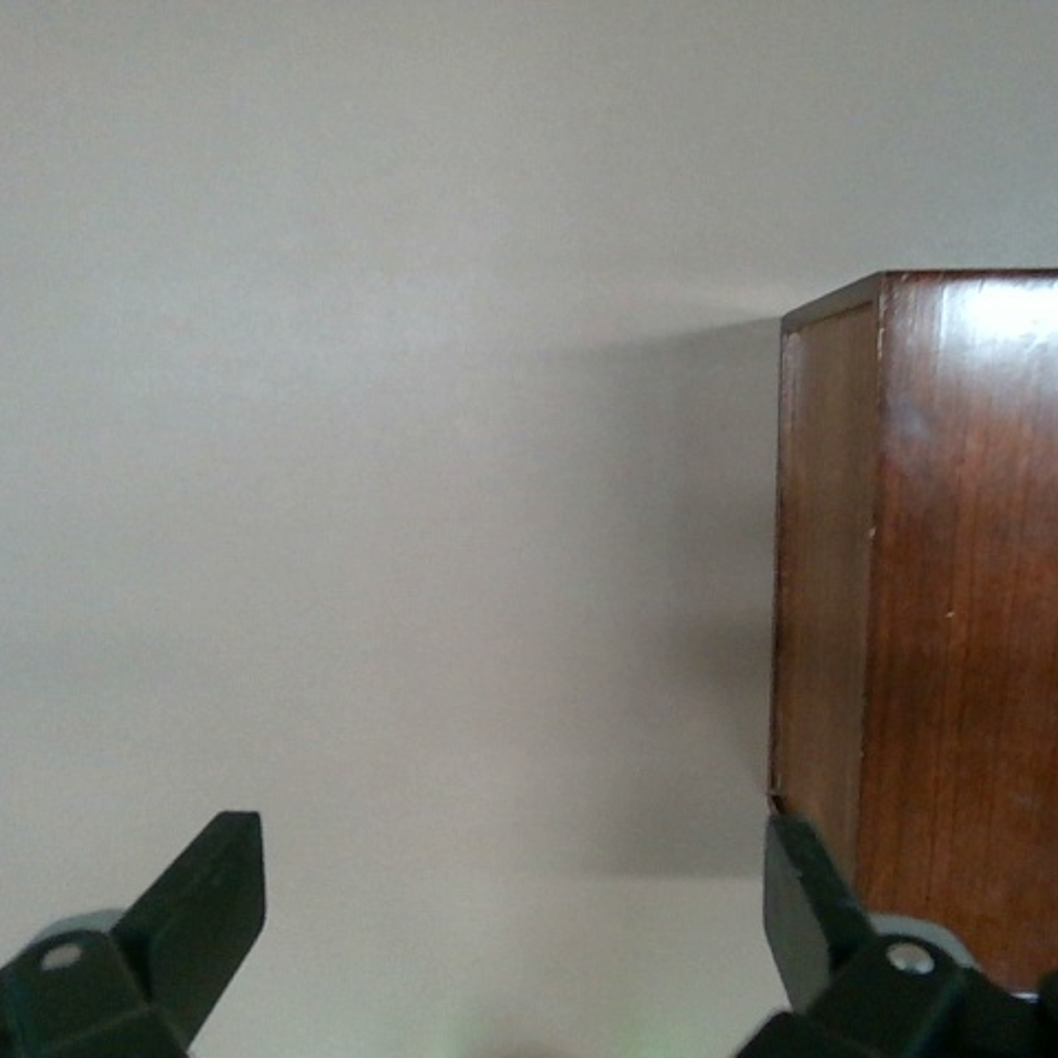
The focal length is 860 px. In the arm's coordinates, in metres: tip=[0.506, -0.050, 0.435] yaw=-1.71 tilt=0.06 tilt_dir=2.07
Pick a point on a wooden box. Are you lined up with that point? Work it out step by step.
Wooden box: pixel (1017, 710)
Where the gripper would land: (583, 548)
Error right in the picture ≈ 0.205 m
Error up in the picture ≈ -0.049 m
Picture right, in the arm's axes = (cos(yaw), sin(yaw)) = (cos(-1.71), sin(-1.71)) = (-0.139, -0.990)
Picture up, in the arm's axes = (-sin(yaw), cos(yaw)) = (0.990, -0.139)
Move = error right × picture right + error up × picture up = 0.205 × (-0.139, -0.990) + (-0.049) × (0.990, -0.139) = (-0.077, -0.196) m
Goal = tip + move = (0.506, -0.050) + (-0.077, -0.196) = (0.429, -0.246) m
Length of the move = √((-0.077)² + (-0.196)²) = 0.211 m
Lined up (within 0.02 m)? 0.211 ≥ 0.02, so no
